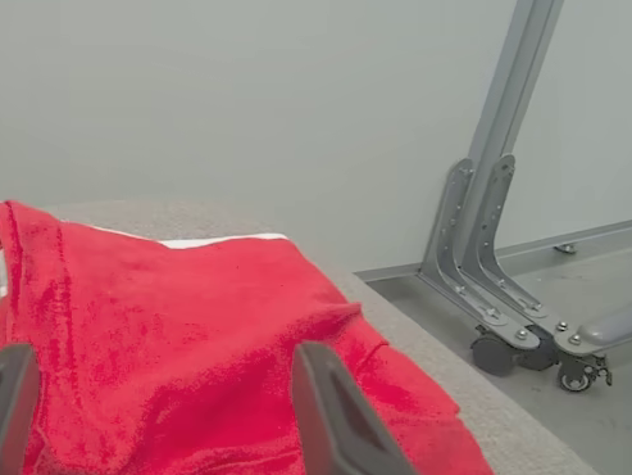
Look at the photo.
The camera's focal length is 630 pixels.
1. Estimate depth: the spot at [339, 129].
843 mm
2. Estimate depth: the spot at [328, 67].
791 mm
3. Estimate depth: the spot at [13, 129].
612 mm
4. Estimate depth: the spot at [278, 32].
732 mm
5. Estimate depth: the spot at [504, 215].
1073 mm
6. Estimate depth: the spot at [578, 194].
1146 mm
